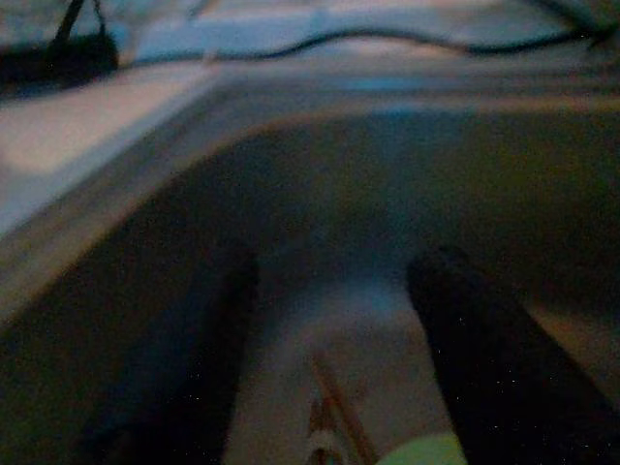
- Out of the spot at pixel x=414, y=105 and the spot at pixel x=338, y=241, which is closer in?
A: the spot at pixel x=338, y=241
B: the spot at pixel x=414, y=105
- B
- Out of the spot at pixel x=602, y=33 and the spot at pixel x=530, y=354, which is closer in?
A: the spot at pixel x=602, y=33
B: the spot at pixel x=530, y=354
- B
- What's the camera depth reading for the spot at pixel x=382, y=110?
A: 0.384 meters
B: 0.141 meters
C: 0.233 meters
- C
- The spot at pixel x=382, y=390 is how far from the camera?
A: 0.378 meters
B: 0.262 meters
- B
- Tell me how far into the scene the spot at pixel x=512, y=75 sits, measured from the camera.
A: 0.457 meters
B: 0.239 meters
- B
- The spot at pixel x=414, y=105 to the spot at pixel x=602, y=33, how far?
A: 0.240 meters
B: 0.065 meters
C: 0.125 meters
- C
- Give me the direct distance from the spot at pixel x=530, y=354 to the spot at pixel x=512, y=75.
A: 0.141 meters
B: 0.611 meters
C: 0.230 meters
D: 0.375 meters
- C
